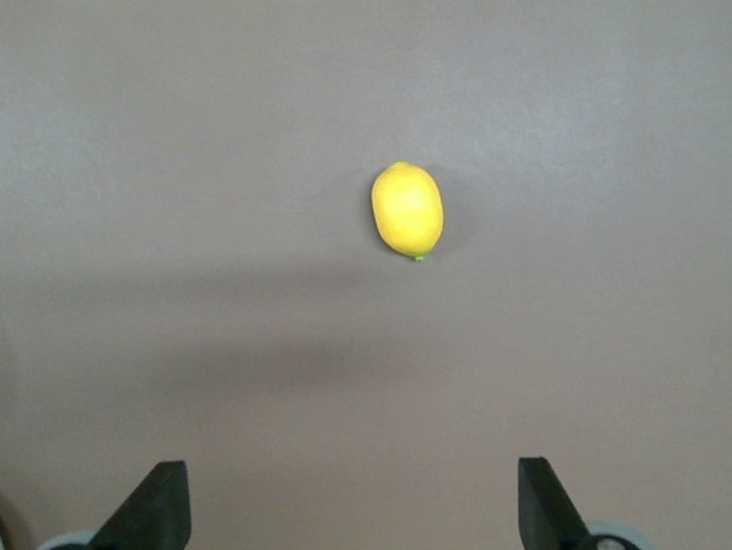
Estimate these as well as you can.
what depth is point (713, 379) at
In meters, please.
0.530 meters
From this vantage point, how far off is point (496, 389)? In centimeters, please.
54.7 centimeters
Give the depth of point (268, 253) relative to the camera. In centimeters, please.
54.1 centimeters
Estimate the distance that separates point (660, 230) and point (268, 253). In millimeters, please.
370 millimeters
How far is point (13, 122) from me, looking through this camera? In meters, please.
0.539 meters
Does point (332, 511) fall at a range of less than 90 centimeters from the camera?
yes
